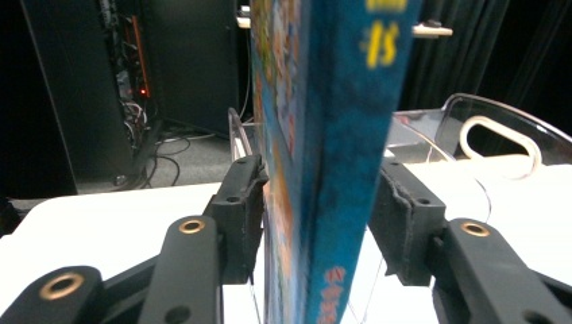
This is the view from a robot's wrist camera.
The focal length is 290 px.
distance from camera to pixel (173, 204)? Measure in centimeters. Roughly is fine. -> 39 cm
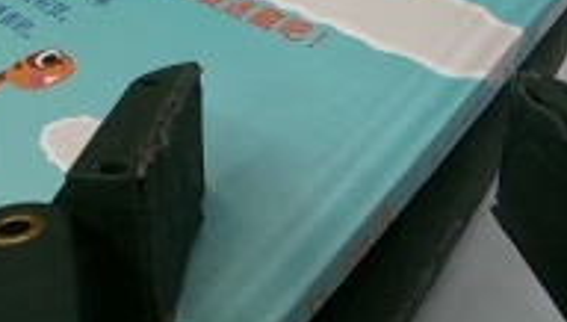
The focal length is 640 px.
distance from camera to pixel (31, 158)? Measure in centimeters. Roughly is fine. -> 12 cm
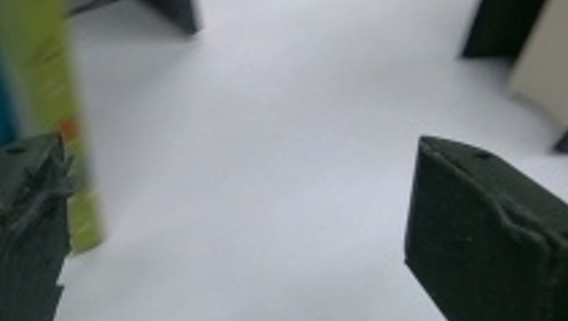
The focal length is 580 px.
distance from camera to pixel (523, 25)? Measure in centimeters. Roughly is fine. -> 31 cm
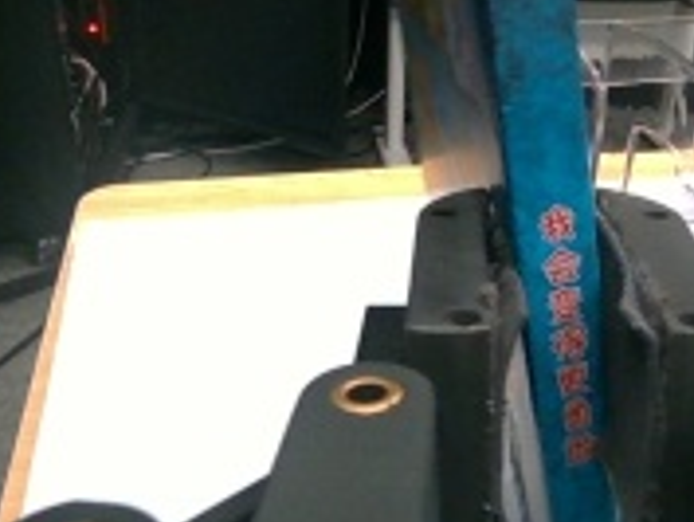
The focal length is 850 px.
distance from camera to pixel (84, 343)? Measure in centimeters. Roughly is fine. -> 48 cm
